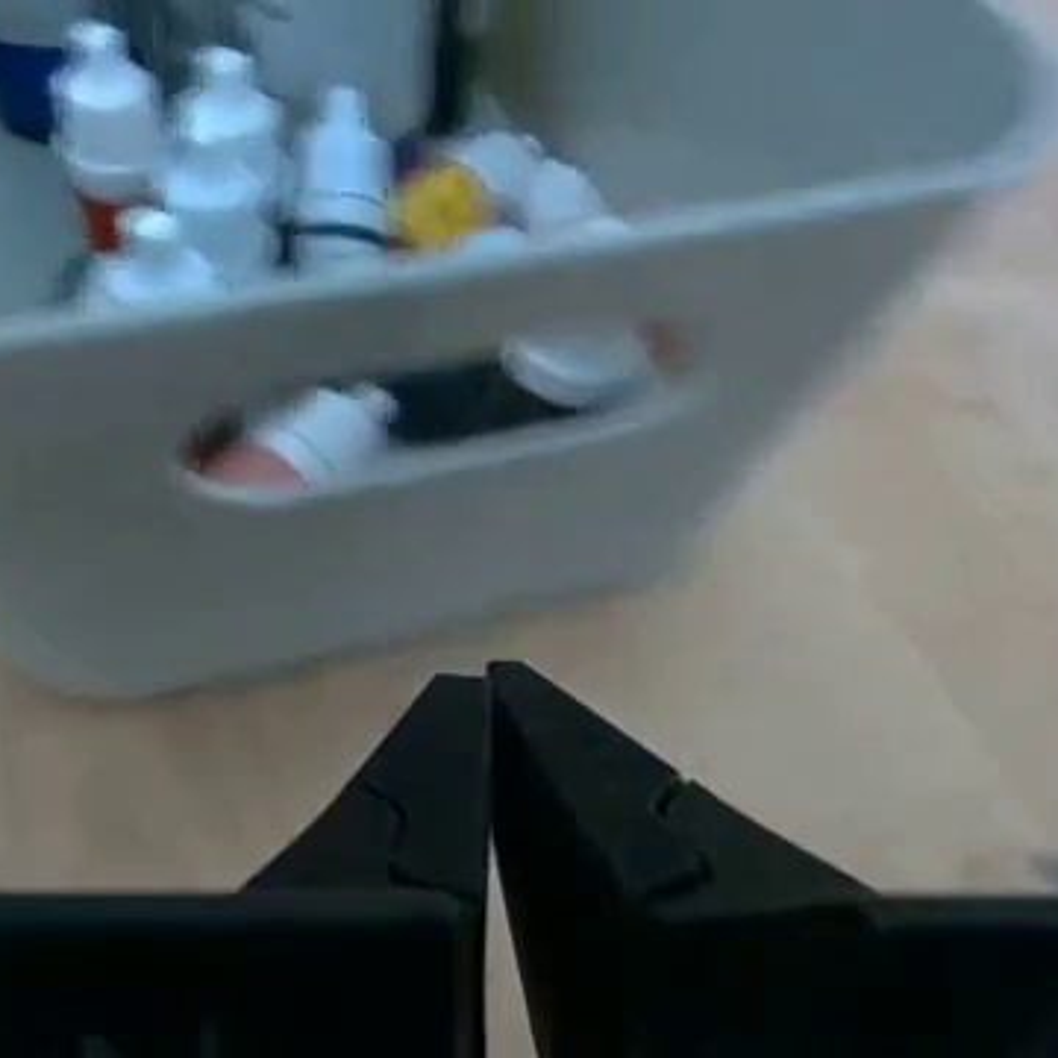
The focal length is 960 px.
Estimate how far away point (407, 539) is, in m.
0.12
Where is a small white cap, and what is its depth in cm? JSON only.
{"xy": [559, 204], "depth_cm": 17.1}
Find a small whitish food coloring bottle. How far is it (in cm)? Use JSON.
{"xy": [345, 157], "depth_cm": 15.5}
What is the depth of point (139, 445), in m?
0.09
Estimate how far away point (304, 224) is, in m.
0.15
